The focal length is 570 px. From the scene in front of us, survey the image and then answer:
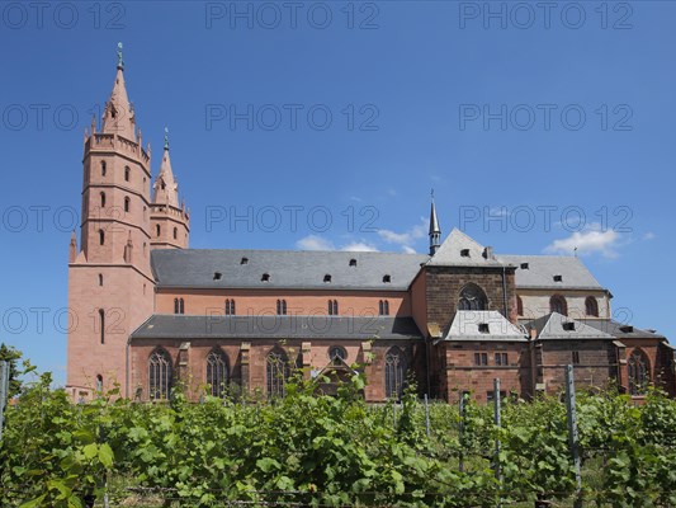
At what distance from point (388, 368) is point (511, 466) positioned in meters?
30.6

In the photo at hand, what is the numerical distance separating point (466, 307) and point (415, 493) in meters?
32.6

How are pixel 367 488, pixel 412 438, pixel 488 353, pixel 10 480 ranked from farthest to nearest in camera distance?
pixel 488 353
pixel 412 438
pixel 10 480
pixel 367 488

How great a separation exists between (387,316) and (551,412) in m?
27.1

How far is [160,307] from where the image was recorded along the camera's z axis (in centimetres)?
3898

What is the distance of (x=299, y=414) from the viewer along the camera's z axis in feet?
22.1

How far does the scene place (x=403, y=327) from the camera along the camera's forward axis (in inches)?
1546

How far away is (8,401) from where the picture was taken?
28.1ft

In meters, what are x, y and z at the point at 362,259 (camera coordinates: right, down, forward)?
(1.83, 0.44, 43.72)

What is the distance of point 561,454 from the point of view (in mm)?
8148

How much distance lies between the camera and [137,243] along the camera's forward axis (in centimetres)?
3738

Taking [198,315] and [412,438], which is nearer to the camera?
[412,438]

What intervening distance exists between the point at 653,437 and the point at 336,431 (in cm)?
804

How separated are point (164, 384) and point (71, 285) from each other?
8.30m

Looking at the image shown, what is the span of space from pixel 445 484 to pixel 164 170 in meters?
50.6

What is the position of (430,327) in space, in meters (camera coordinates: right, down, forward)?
(5.89, 4.65, 36.53)

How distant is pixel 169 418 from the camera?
7.90 meters

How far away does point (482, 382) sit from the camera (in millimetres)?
33562

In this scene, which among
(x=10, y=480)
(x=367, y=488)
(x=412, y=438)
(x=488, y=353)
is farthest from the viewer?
(x=488, y=353)

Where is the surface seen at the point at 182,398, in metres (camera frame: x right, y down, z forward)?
(-3.14, 2.90, 11.46)

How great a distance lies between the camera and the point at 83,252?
3583cm

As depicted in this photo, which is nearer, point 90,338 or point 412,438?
point 412,438

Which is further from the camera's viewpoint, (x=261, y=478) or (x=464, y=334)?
(x=464, y=334)
